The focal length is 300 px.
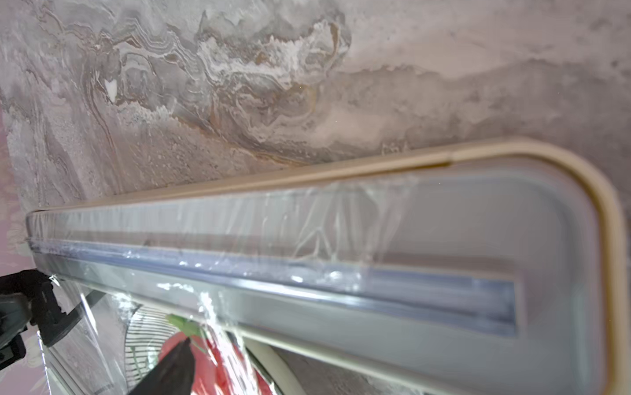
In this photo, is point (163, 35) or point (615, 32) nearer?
point (615, 32)

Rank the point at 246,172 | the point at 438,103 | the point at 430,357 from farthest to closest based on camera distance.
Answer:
the point at 246,172 → the point at 438,103 → the point at 430,357

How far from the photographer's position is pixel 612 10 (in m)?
0.086

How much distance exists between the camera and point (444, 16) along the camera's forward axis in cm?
10.8

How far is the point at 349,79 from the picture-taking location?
13.1cm

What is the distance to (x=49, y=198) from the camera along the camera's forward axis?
386 millimetres

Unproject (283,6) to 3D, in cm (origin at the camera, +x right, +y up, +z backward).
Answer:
(-1.6, 8.7, -14.2)

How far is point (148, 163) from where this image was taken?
0.767ft

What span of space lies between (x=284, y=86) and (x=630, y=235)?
5.51 inches

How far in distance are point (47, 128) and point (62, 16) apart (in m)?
0.137

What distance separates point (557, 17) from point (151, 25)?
226 mm

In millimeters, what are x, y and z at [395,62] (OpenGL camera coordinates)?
(32, 51, -120)

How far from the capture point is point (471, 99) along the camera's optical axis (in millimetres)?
109

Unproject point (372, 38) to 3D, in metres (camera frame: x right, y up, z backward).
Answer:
(0.023, 0.061, -0.122)

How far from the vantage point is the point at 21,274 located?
25.5cm

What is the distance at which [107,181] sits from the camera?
0.281 metres

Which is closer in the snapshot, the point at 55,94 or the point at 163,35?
the point at 163,35

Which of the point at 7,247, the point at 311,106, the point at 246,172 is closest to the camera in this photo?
the point at 311,106

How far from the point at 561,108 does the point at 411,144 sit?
0.155 feet

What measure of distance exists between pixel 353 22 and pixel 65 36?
0.309 meters

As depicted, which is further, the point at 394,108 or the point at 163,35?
the point at 163,35

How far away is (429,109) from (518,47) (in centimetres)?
3.2

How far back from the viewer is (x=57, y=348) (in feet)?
1.662
